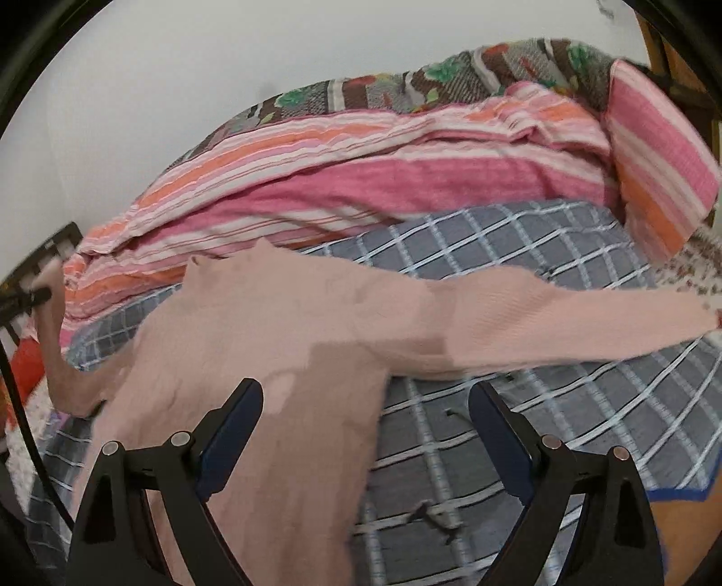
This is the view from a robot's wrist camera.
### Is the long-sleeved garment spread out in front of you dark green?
No, the garment is pale pink, not dark green.

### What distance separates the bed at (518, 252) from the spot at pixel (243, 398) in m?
0.275 meters.

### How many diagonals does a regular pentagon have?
A regular pentagon has five diagonals.

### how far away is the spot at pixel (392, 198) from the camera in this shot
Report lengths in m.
0.321 meters.

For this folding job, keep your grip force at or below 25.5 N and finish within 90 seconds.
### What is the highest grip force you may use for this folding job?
The highest grip force I may use is 25.5 N.

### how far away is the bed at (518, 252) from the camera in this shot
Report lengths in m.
0.253 meters.

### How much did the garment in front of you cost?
I can't tell what the garment cost from a photo.

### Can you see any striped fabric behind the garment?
Yes, there is.

